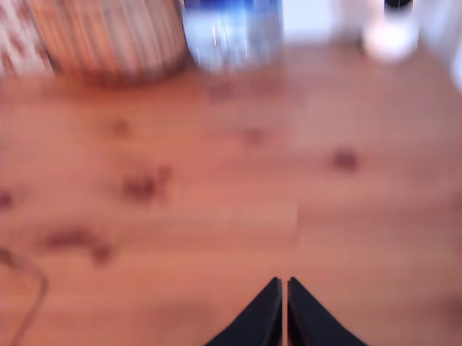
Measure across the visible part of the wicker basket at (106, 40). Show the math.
Real size: about 20.1 cm
Edge pixels: (44, 41), (185, 41)
Apparent size = 185 - 44 = 141 px
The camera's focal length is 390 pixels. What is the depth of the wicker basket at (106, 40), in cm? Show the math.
Depth = focal length * real size / apparent size = 390 * 20.1 / 141 = 55.6 cm
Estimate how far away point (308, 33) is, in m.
0.698
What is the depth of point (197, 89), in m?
0.554
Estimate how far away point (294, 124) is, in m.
0.452
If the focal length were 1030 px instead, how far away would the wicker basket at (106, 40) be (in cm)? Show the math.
Depth = focal length * real size / apparent size = 1030 * 20.1 / 141 = 146.8 cm
